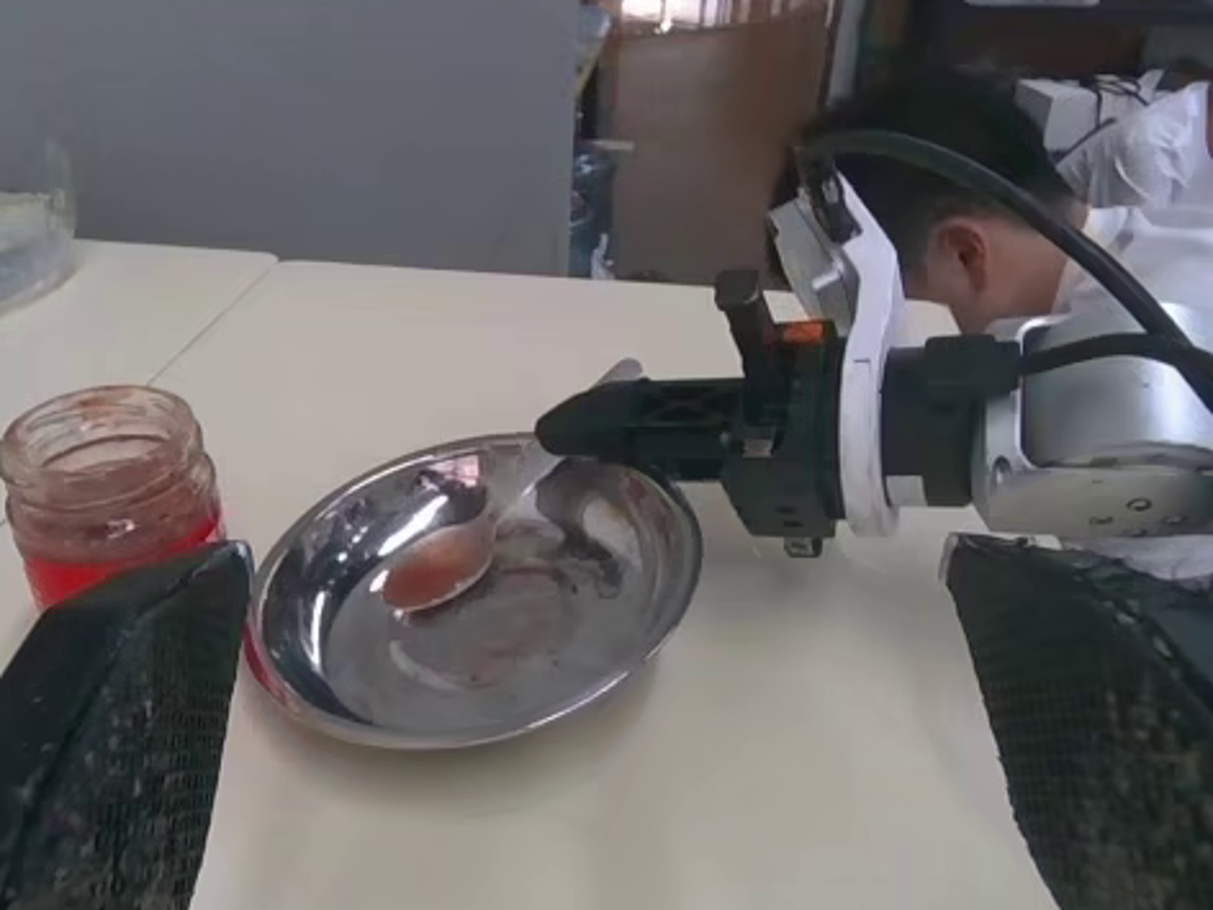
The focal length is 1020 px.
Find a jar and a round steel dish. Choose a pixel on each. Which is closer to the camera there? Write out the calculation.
Jar: at (109, 469), depth ≈ 26.9 cm
Round steel dish: at (587, 589), depth ≈ 33.5 cm
Comparison: 26.9 < 33.5
Closer to the camera: jar
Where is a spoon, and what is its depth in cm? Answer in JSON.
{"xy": [440, 566], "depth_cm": 34.2}
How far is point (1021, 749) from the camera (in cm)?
8.7
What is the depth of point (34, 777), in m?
0.060
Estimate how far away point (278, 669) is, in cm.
28.7
